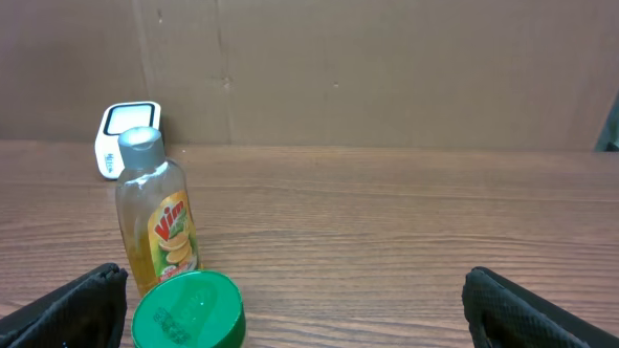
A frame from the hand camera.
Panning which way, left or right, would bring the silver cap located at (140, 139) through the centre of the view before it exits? Left.
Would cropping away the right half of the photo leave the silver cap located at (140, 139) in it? Yes.
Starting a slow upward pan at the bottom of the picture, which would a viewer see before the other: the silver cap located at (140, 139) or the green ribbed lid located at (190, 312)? The green ribbed lid.
